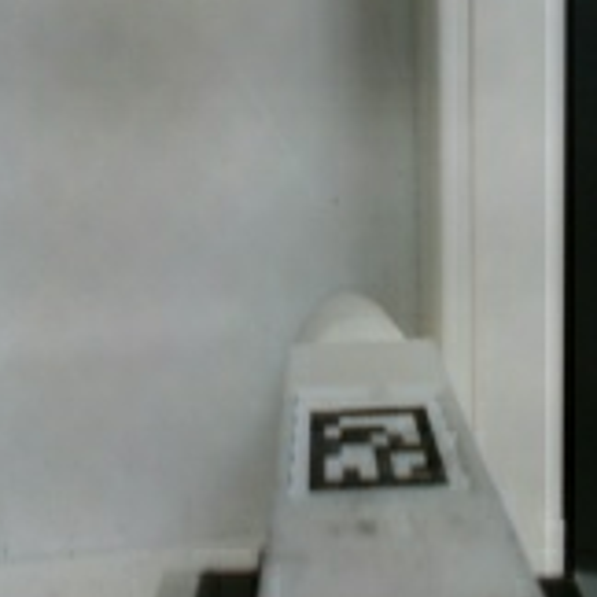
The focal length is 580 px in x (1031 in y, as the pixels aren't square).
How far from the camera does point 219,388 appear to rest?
0.504 feet

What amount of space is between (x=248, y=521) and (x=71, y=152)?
69 mm

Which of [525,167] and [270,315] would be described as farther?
[270,315]

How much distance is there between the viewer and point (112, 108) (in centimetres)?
14.8

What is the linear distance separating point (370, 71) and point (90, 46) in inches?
2.71

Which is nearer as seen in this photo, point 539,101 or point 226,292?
point 539,101

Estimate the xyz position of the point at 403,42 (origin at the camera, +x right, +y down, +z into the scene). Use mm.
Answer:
(27, -37, 147)

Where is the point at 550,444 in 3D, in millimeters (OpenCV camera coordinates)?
(58, 19, 129)

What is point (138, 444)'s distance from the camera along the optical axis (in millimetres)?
155

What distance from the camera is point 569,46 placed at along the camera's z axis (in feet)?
0.49

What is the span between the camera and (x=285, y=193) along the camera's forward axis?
15.0 cm

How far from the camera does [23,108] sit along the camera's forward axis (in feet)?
0.48

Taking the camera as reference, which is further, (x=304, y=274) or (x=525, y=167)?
(x=304, y=274)

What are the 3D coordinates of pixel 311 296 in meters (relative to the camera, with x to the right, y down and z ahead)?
(0.003, 0.000, 0.152)

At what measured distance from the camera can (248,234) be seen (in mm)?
151

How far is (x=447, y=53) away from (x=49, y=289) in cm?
10.2

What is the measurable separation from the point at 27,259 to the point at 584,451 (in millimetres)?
150

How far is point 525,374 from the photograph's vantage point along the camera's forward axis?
127mm

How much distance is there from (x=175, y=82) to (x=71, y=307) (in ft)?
0.14

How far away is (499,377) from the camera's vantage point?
12.8cm

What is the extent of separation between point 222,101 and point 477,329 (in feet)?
0.23
